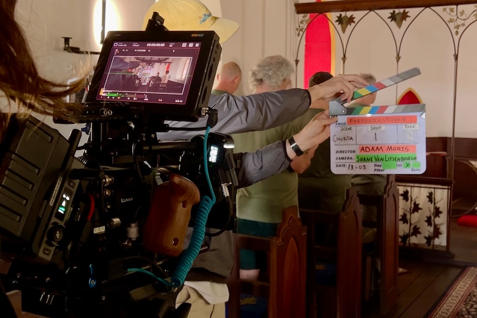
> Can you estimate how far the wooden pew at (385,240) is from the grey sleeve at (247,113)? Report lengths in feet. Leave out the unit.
6.7
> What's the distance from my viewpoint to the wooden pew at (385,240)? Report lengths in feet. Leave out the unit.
14.1
